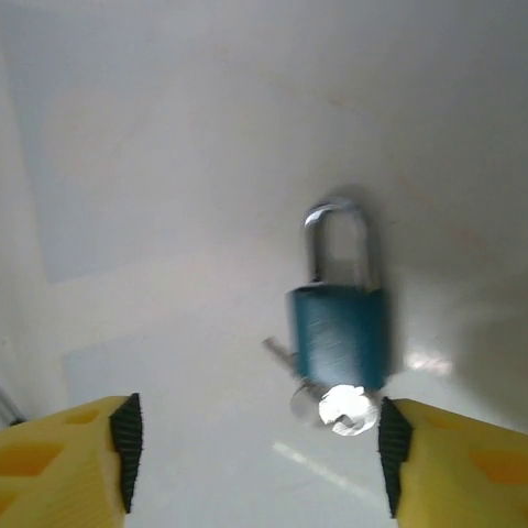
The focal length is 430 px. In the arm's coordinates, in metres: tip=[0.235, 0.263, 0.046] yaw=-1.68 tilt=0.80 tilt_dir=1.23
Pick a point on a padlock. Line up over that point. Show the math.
Padlock: at (338, 330)
Spot straight below the gripper: (336, 371)
Offset right in the picture ≈ 0.000 m
Offset up in the picture ≈ 0.012 m
Picture right, in the arm's axes = (cos(yaw), sin(yaw)) = (cos(-1.68), sin(-1.68)) = (-0.109, -0.994)
Picture up, in the arm's axes = (-sin(yaw), cos(yaw)) = (0.994, -0.109)
Move = offset right × picture right + offset up × picture up = 0.000 × (-0.109, -0.994) + 0.012 × (0.994, -0.109) = (0.012, -0.001) m
Goal = tip + move = (0.235, 0.263) + (0.012, -0.001) = (0.247, 0.262) m
Distance to move = √(0.012² + (-0.001)²) = 0.012 m
Already lined up (within 0.02 m)? 0.012 < 0.02, so yes
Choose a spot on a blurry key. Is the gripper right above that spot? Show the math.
Blurry key: at (347, 409)
Spot straight below the gripper: (336, 371)
Offset right in the picture ≈ 0.001 m
Offset up in the picture ≈ -0.013 m
Picture right, in the arm's axes = (cos(yaw), sin(yaw)) = (cos(-1.68), sin(-1.68)) = (-0.109, -0.994)
Picture up, in the arm's axes = (-sin(yaw), cos(yaw)) = (0.994, -0.109)
Move = offset right × picture right + offset up × picture up = 0.001 × (-0.109, -0.994) + (-0.013) × (0.994, -0.109) = (-0.013, 0.000) m
Goal = tip + move = (0.235, 0.263) + (-0.013, 0.000) = (0.222, 0.263) m
Distance to move = √((-0.013)² + 0.000²) = 0.013 m
Lined up (within 0.02 m)? 0.013 < 0.02, so yes
